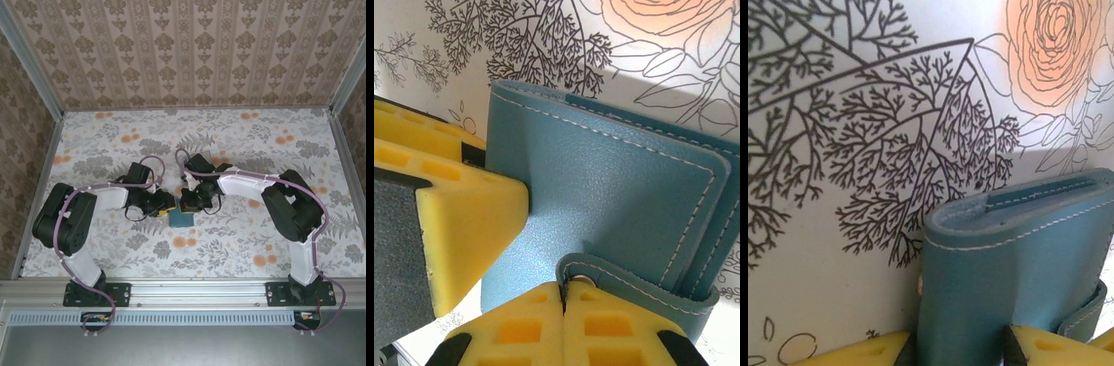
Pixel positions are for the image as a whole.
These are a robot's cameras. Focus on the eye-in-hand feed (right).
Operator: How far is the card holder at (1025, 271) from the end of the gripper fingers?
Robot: 2.6 centimeters
